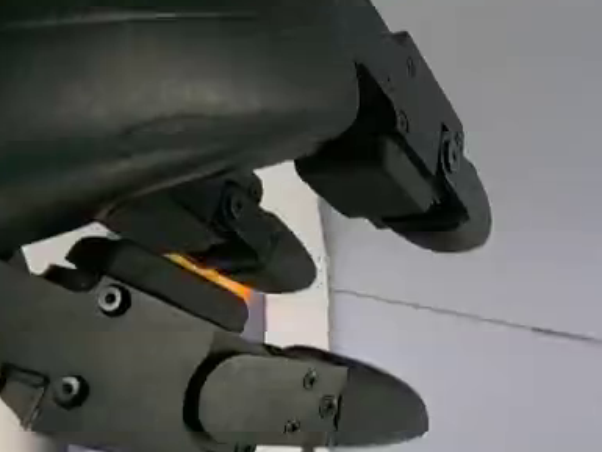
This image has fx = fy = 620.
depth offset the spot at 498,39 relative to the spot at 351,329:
-18.5cm
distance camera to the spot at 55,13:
6.0cm
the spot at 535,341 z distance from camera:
62.1cm
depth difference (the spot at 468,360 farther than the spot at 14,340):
58.1cm
